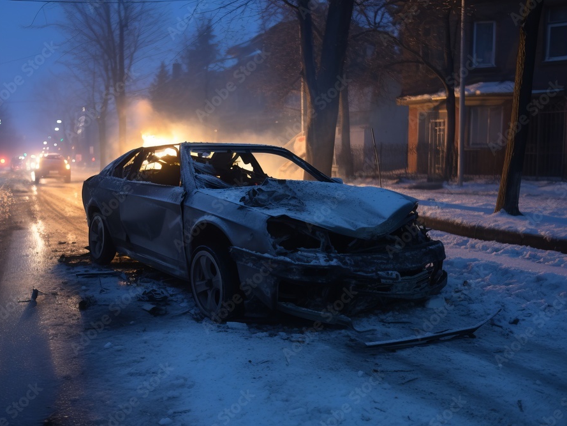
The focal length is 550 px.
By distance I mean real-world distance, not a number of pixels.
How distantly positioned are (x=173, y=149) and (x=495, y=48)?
65.7ft

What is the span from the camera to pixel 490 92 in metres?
21.3

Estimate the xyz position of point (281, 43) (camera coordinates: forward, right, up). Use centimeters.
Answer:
(2408, -9, 738)

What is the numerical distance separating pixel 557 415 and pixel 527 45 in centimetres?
788

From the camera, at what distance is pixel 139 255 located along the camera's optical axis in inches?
241

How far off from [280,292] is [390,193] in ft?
5.50

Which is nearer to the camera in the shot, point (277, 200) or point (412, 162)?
point (277, 200)

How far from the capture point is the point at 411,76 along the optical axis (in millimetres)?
24790

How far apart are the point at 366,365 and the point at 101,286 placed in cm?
340

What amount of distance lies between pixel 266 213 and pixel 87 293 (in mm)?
2549

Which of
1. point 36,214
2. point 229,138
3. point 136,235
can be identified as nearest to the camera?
point 136,235

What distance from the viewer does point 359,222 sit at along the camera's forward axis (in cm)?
454

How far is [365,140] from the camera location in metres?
37.2

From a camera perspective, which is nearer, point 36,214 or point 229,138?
point 36,214

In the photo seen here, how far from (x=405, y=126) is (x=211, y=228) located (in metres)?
32.8

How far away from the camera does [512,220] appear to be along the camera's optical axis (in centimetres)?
930

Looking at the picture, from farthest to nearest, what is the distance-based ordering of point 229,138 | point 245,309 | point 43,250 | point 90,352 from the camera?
point 229,138 > point 43,250 > point 245,309 > point 90,352

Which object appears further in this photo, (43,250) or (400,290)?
(43,250)

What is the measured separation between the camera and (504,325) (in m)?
4.79

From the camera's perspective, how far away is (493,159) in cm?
2259

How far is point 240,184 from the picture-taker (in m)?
6.08

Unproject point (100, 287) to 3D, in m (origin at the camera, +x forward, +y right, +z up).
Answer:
(6.03, -2.01, -0.81)

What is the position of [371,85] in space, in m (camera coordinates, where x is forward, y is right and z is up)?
(27.15, 4.29, 6.19)
